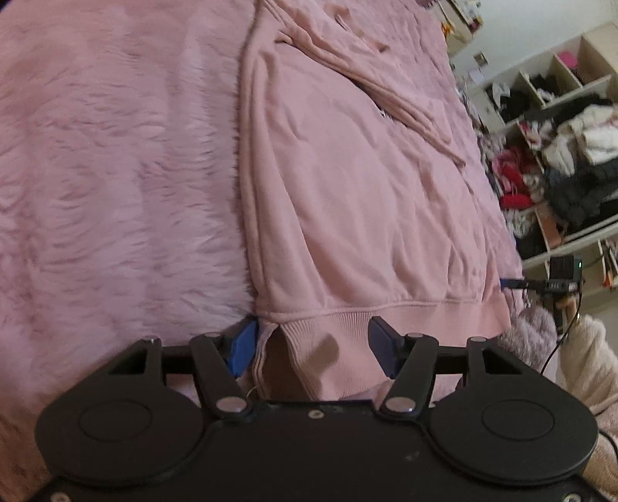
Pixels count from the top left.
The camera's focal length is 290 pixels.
Determine whether pixel x=495, y=212 is located at a distance greater than 200 centimetres from the camera. Nope.
What depth would a depth sensor at the camera report for pixel x=124, y=211? Roughly is fine. Tell me briefly. Close to 12 centimetres.
What's the distance to pixel x=202, y=219 from the camera position? Roughly is fine. Answer in a sentence. The camera is 15 centimetres from pixel x=202, y=219.
So how far is pixel x=495, y=212 from pixel x=202, y=219? Roughly is fine. Answer in a sentence. It's about 84 centimetres.
What's the as-the-crow-flies distance from pixel x=205, y=241 to pixel x=255, y=175? Roughly is fine. Tell me briefly. Looks like 6 centimetres.
depth from camera for pixel x=255, y=175
Roughly is fine. Tell me briefly. Somewhere near 18 centimetres.
Find the depth of pixel x=205, y=241. Roughly is fine. Tell me briefly. Depth: 15 centimetres.
